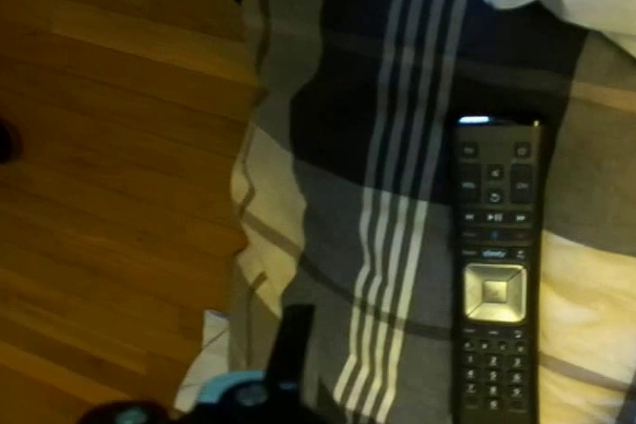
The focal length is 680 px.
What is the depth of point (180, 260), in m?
1.25
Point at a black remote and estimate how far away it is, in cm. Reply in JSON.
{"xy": [495, 371], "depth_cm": 38.1}
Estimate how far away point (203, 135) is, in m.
1.14
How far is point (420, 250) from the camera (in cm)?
38.4
